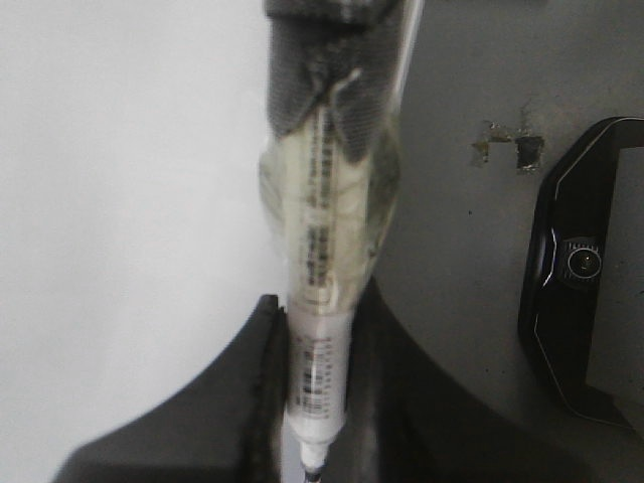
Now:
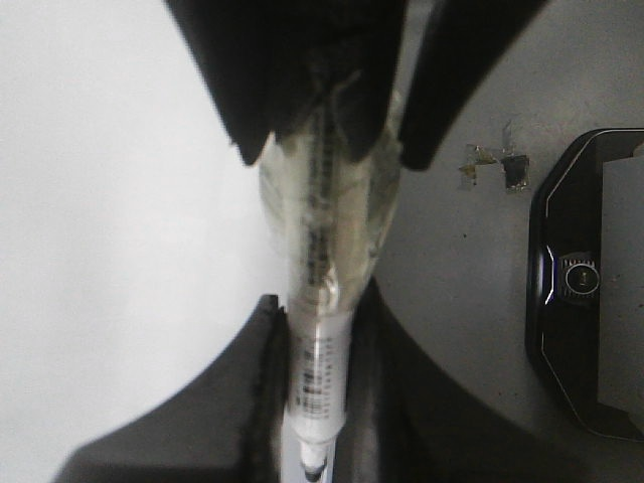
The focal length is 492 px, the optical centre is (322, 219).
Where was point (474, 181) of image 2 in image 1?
[486, 158]
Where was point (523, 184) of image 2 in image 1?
[535, 166]
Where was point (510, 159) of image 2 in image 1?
[525, 139]
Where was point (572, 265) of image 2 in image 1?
[575, 248]
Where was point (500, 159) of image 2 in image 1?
[515, 138]
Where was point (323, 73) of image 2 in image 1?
moved
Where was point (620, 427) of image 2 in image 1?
[604, 411]
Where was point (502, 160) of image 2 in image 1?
[517, 140]
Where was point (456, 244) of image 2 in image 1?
[460, 219]
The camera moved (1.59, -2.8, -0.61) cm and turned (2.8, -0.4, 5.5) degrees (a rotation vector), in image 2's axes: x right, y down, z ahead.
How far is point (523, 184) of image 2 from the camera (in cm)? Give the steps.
In image 1: (535, 166)
Lens distortion: small
With the camera's turn undone = (535, 166) rotated by (-2.8, 0.4, -5.5) degrees = (533, 170)
Shift in y = 170 - 184 = -14 px
Pixels from centre = 170 - 219 = -49 px
Depth = (focal length * move down - pixels from centre * move ahead) / shift = (492 * (-2.8) - (-49) * (-0.61)) / (-14) = (-1377.6 - 29.89) / (-14) = -1407.49 / (-14) = 100.5 cm
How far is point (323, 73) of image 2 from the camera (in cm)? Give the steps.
In image 1: it moved, so can't triangulate
Estimated depth ~ 7.5 cm
